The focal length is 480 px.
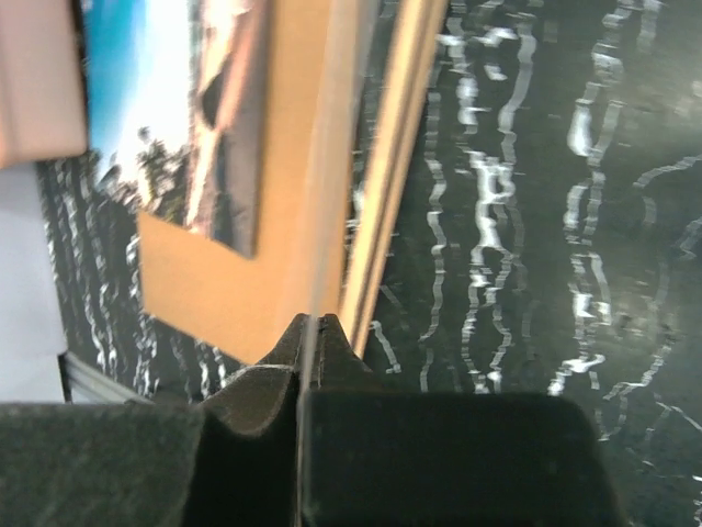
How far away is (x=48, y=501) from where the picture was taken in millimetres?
29

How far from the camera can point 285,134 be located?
39.7cm

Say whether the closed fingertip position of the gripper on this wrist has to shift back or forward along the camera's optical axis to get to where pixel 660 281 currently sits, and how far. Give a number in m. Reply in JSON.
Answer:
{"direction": "forward", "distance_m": 0.117}

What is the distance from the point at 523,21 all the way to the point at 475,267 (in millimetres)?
152

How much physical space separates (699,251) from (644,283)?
0.031m

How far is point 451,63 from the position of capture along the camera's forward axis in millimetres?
308

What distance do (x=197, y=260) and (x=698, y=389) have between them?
43.4cm

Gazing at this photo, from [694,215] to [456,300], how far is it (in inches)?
5.77

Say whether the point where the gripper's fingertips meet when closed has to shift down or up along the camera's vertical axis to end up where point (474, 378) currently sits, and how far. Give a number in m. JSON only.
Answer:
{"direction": "down", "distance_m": 0.064}

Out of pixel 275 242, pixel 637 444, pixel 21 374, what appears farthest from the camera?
pixel 21 374

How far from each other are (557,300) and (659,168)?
0.093m

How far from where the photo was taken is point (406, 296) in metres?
0.364

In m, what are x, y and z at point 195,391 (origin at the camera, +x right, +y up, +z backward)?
(-0.189, -0.155, -0.569)

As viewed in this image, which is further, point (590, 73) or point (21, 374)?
point (21, 374)

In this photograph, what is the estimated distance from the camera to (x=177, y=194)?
1.647ft

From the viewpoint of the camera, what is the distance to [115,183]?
571 millimetres

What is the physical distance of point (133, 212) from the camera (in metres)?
0.564

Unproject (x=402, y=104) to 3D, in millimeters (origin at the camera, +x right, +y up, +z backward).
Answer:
(34, 105, -318)

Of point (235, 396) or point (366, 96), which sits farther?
point (366, 96)

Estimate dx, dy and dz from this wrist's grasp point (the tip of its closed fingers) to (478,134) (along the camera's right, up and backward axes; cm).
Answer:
(9.3, 10.2, -15.9)

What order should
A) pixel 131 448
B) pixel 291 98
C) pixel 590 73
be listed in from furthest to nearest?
pixel 291 98 > pixel 590 73 > pixel 131 448

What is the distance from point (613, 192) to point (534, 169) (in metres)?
0.046

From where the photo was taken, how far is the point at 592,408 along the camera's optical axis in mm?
300

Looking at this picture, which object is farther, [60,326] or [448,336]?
[60,326]

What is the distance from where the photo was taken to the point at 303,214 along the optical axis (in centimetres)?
40.3

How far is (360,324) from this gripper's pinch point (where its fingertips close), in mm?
240

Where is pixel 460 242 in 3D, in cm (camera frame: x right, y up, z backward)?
(7.5, 1.5, -33.0)
